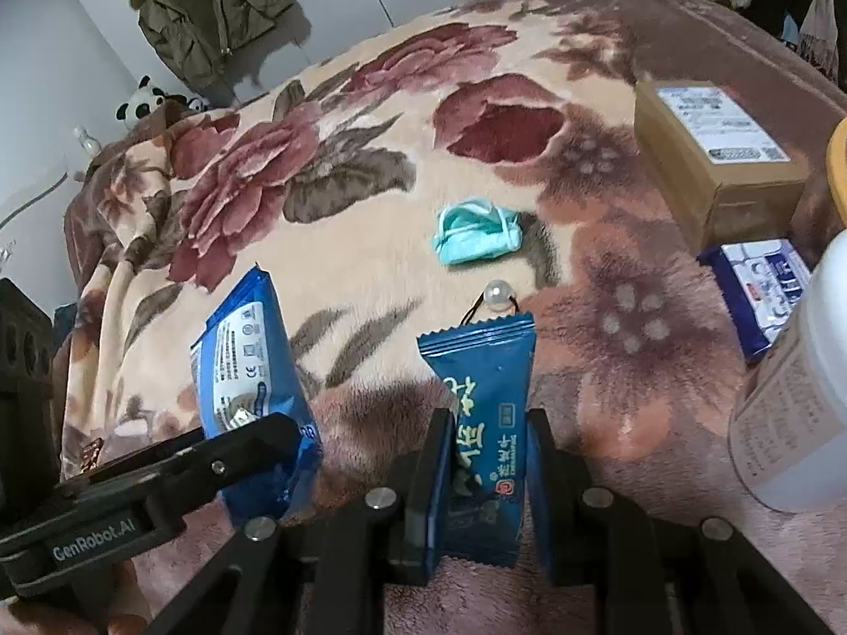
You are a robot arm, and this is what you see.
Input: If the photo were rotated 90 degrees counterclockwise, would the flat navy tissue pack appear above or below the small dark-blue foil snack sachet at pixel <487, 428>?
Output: Above
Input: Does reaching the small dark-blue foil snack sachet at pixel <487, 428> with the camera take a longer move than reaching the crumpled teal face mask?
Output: No
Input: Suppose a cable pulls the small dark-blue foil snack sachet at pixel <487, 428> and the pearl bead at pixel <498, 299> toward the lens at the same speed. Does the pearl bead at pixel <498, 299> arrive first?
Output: No
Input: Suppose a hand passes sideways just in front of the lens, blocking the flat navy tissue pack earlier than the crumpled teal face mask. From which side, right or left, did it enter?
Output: Right
